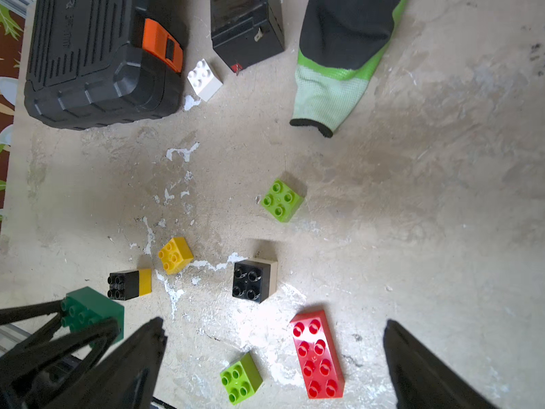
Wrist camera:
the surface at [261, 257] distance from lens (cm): 26.2
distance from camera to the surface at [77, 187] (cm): 41.4
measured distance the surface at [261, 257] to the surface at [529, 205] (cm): 23.1
